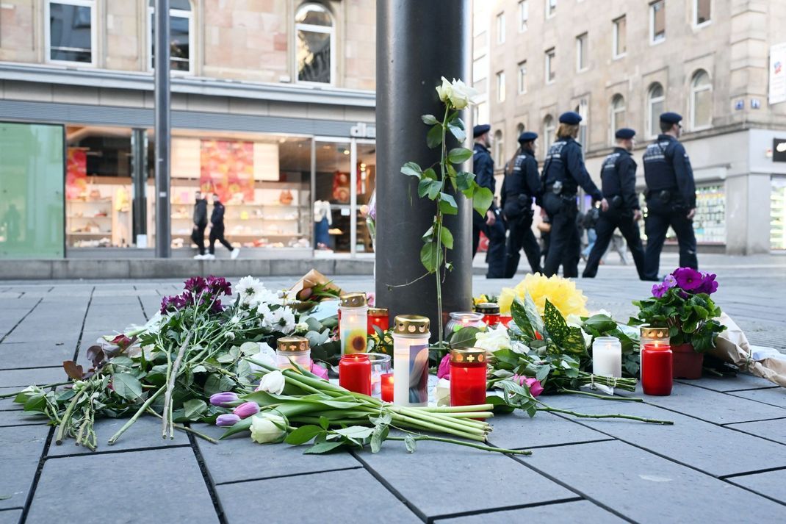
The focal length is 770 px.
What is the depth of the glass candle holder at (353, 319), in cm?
322.9
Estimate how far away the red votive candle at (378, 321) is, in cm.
365.4
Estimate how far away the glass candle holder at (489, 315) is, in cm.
374.2
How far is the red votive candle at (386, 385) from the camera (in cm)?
281.6
